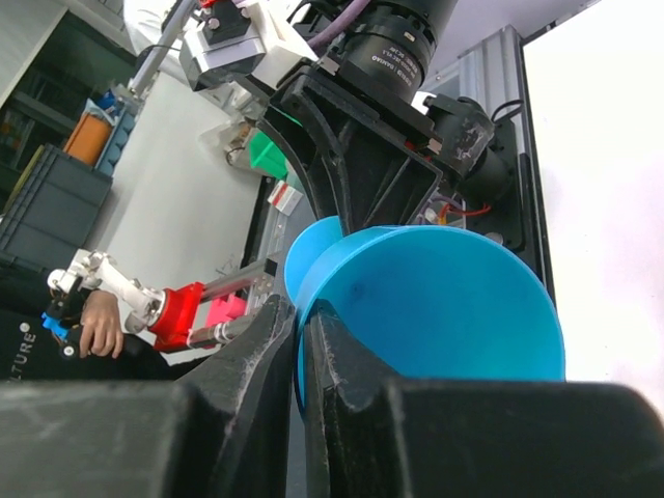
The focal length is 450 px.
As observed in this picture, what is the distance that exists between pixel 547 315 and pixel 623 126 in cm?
45.7

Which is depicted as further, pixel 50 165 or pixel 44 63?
pixel 44 63

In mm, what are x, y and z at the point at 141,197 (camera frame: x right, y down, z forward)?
(-1084, -292, 2484)

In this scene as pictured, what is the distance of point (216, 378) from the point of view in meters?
0.076

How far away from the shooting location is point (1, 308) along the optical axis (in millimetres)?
953

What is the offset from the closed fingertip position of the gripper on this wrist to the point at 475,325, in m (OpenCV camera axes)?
(0.060, 0.009, 0.007)

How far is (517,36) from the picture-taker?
0.680m

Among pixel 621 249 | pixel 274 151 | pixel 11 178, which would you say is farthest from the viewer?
pixel 11 178

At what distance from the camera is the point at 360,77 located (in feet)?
0.796

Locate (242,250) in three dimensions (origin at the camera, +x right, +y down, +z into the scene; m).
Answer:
(-0.576, 0.010, 2.841)

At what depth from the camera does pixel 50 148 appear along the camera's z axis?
2.084 m

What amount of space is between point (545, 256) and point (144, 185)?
244.2 centimetres

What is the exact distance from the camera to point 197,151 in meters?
2.829

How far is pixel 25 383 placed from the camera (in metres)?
0.033

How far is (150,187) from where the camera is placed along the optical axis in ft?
8.341

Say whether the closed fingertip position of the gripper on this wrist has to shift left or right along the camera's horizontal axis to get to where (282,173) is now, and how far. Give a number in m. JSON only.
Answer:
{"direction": "left", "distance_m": 0.103}

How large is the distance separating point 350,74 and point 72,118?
3.130 meters

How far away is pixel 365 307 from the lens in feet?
0.558

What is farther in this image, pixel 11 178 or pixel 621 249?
pixel 11 178

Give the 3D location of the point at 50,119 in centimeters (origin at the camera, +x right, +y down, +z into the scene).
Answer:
(-176.7, -81.0, 268.8)

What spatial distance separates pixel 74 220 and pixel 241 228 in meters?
1.015

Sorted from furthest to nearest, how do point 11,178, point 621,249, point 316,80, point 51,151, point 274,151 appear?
point 11,178
point 51,151
point 274,151
point 621,249
point 316,80

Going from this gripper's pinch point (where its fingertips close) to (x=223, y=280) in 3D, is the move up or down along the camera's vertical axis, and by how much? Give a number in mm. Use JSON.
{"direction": "down", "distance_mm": 55}

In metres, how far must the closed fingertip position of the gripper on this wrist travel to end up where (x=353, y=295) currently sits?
0.027

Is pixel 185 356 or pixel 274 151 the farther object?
pixel 185 356

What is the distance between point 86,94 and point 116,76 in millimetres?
280

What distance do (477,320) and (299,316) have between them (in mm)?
65
